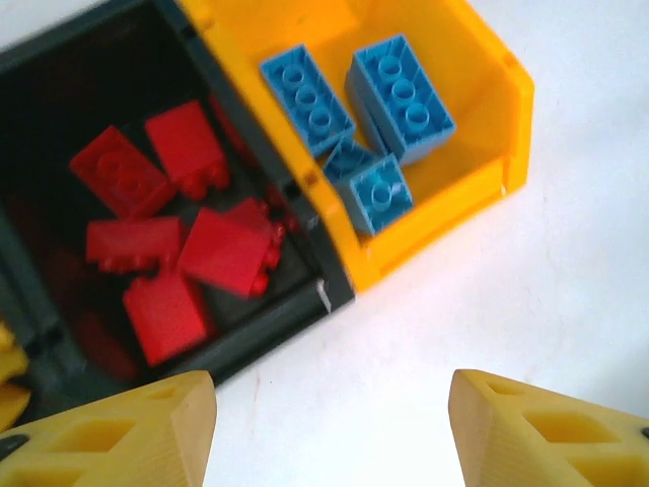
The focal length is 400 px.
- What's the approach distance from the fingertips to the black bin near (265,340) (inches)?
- The black bin near (265,340) is 3.6 inches ahead.
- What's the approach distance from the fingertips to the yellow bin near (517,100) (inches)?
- The yellow bin near (517,100) is 5.3 inches ahead.
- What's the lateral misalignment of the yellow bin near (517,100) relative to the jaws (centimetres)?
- Something like 9.1 centimetres to the right.
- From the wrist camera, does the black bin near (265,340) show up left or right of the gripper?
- It's left for the black bin near (265,340).
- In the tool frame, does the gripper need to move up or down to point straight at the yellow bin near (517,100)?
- Go up.
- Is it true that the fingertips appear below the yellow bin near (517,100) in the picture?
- Yes.
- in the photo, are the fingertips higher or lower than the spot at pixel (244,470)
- In the photo, the fingertips appear higher than the spot at pixel (244,470).
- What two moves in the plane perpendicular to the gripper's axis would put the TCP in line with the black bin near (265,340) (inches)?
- Go 1.3 inches to the left and 2.4 inches down.
